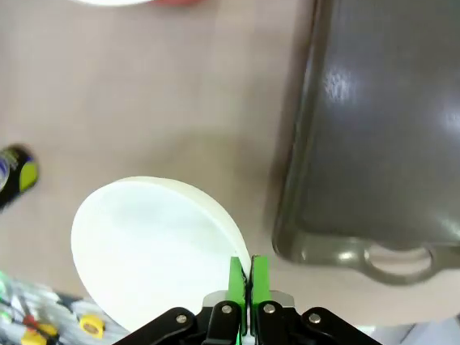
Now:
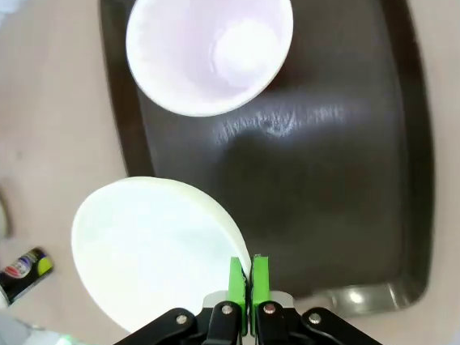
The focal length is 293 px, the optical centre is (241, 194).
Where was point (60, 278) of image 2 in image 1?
[44, 198]
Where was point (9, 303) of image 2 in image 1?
out of view
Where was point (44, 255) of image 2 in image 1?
[29, 158]
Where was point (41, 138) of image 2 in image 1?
out of view
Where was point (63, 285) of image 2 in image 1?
[47, 209]
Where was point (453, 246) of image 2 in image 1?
out of view
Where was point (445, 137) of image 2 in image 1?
out of view
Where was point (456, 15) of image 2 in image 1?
out of view
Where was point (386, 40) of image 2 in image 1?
out of view
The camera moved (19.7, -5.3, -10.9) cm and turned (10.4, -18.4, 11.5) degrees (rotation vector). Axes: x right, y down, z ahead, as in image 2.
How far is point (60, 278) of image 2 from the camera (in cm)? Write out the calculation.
Match in image 1: (44, 198)
Lens distortion: too large to triangulate
Estimated depth ~ 40.9 cm
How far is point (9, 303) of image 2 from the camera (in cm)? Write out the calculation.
Match in image 1: out of view, so can't triangulate
Estimated depth ~ 30.7 cm
